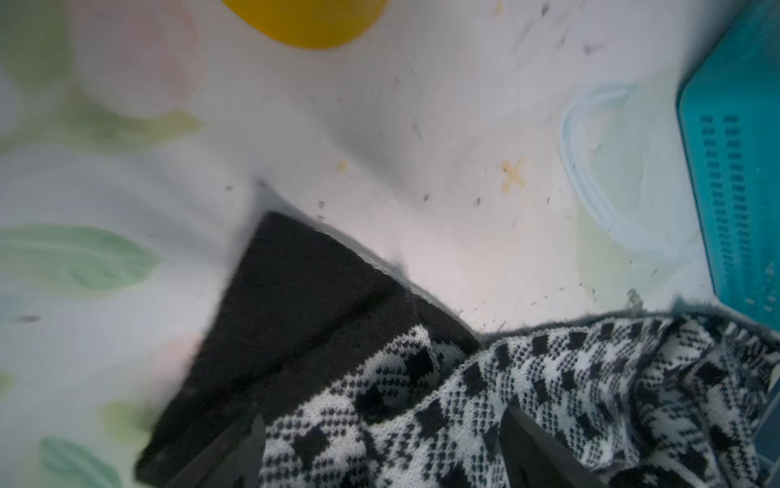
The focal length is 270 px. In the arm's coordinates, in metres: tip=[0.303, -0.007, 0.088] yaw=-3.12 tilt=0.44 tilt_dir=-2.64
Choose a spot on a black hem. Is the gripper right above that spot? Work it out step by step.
Black hem: pixel (295, 296)
Spot straight below the gripper: (333, 320)
Gap right in the image ≈ -0.020 m
Gap up in the image ≈ 0.017 m
Image right, in the arm's axes = (cos(yaw), sin(yaw)) = (cos(-3.12), sin(-3.12)) = (-1.000, -0.022)
Image up, in the arm's axes = (-sin(yaw), cos(yaw)) = (0.022, -1.000)
Move = gap right × image right + gap up × image up = -0.020 × (-1.000, -0.022) + 0.017 × (0.022, -1.000) = (0.020, -0.017) m
New position = tip + move = (0.303, -0.007) + (0.020, -0.017) = (0.323, -0.024) m
Length of the move = √(0.020² + (-0.017)²) = 0.026 m
Lined up (within 0.02 m)? 0.026 ≥ 0.02, so no
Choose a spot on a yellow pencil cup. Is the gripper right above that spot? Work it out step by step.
Yellow pencil cup: pixel (304, 20)
Spot straight below the gripper: (333, 320)
Gap right in the image ≈ -0.005 m
Gap up in the image ≈ 0.138 m
Image right, in the arm's axes = (cos(yaw), sin(yaw)) = (cos(-3.12), sin(-3.12)) = (-1.000, -0.022)
Image up, in the arm's axes = (-sin(yaw), cos(yaw)) = (0.022, -1.000)
Move = gap right × image right + gap up × image up = -0.005 × (-1.000, -0.022) + 0.138 × (0.022, -1.000) = (0.008, -0.138) m
New position = tip + move = (0.303, -0.007) + (0.008, -0.138) = (0.311, -0.145) m
Length of the move = √(0.008² + (-0.138)²) = 0.138 m
Lined up (within 0.02 m)? 0.138 ≥ 0.02, so no
